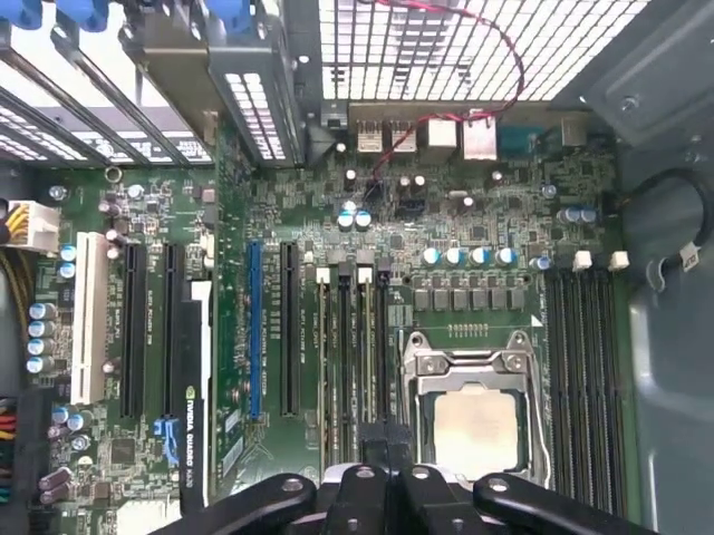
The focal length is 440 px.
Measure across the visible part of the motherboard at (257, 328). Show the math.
Real size ≈ 31.3 cm
Opposite edges: (33, 337), (621, 315)
Size in pixels = √((621 − 33)² + (337 − 315)²) = 588 px
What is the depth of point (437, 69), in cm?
18.5
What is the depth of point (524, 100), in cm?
21.3
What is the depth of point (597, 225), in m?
0.248
